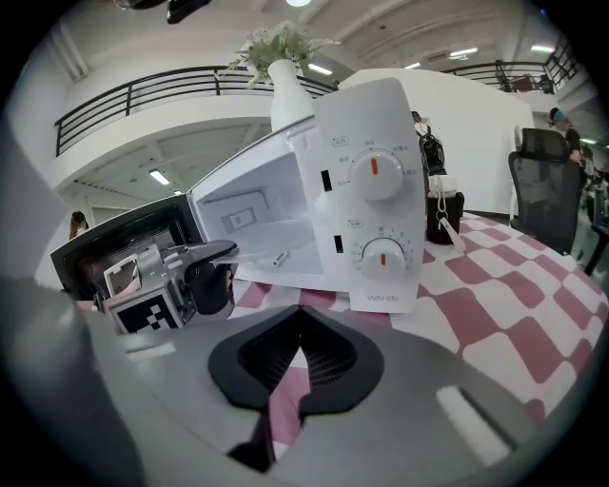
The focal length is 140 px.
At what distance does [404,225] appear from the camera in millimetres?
111

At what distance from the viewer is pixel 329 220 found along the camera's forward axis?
0.171 m

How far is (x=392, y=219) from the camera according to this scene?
114 mm

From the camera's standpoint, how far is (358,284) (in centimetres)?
15.6

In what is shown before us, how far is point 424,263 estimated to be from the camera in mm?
230

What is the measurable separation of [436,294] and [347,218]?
18.7 cm

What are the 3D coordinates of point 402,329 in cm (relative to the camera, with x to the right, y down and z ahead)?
(11.7, 10.8, 14.1)

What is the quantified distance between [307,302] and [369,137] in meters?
0.233

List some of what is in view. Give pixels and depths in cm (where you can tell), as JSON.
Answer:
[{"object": "dark bag", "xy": [443, 214]}, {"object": "control panel", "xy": [376, 228], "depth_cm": 12.3}]

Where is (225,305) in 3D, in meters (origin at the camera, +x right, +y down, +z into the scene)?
(-0.098, 0.078, 0.153)

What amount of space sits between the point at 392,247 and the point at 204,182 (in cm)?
32.2

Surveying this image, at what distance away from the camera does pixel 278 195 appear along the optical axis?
48.8cm

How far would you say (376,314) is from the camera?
17.3 centimetres

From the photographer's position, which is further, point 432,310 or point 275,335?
point 432,310

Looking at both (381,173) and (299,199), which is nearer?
(381,173)

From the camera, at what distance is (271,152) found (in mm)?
161

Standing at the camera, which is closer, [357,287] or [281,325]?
[281,325]

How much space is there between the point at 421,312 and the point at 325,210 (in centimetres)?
18.5
